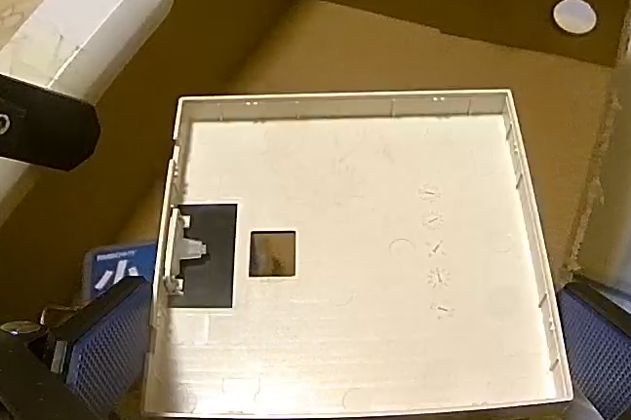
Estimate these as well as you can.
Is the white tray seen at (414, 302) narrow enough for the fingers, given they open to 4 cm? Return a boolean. false
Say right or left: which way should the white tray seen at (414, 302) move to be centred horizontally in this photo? left
